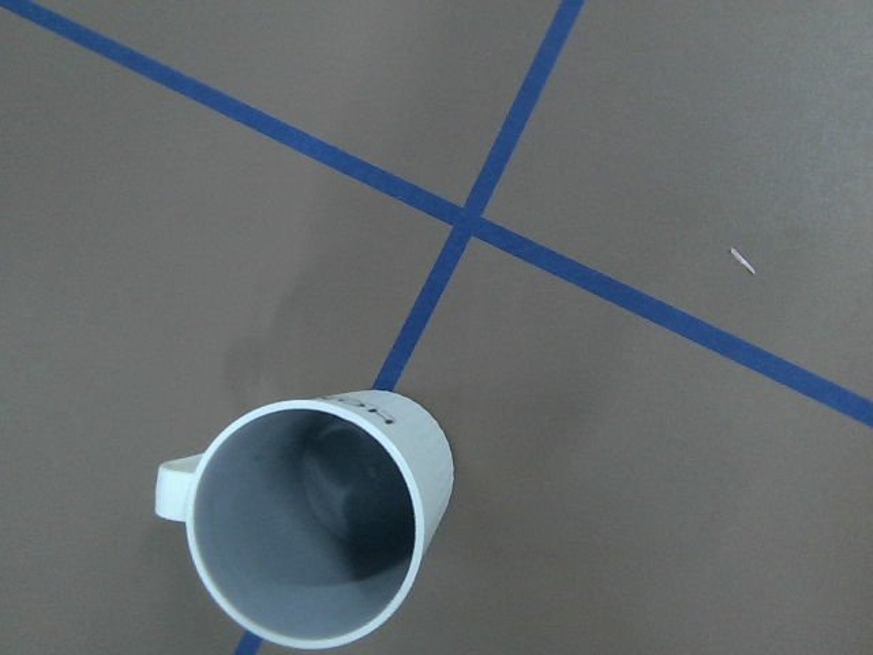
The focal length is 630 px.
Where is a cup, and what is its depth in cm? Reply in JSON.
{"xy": [310, 508], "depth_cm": 29.9}
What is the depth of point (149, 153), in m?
0.327
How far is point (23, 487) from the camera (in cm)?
33.3
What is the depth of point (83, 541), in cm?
32.6
